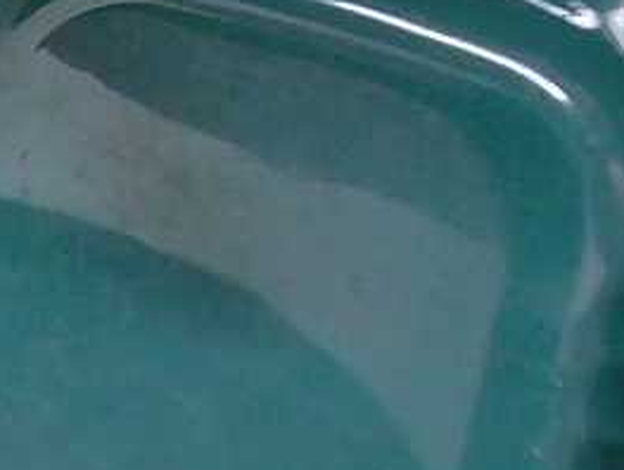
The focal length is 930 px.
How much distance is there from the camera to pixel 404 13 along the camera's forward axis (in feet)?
0.601

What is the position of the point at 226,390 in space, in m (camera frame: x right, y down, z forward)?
(-0.017, 0.030, 0.178)

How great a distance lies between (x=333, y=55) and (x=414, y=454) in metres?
0.080

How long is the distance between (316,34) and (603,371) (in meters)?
0.087

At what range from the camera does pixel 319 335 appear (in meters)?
0.183

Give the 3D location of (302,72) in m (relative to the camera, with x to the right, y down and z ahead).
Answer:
(-0.002, -0.031, 0.185)

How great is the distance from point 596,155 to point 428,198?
1.34 inches

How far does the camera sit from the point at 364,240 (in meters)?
0.186

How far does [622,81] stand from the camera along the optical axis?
0.598 ft

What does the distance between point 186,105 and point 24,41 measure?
0.032 meters

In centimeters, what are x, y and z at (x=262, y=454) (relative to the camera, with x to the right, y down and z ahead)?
(-1.0, 4.3, 17.9)

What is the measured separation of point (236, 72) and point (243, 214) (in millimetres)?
27

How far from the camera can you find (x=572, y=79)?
0.189m

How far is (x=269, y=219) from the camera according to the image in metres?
0.182

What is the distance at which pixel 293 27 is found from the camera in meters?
0.183

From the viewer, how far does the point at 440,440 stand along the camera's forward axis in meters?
0.187

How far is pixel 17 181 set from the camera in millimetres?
170

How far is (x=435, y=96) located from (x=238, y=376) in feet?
0.219
